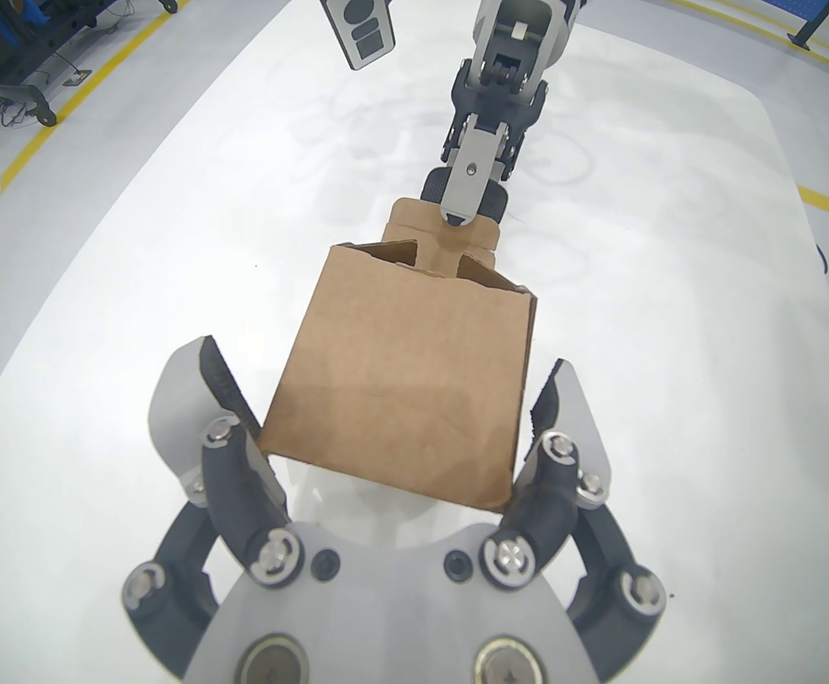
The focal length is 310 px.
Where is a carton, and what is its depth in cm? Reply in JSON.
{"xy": [402, 388], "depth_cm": 10.1}
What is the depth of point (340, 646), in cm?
4.6
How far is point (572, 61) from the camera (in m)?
0.31
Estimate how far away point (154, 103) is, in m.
1.19
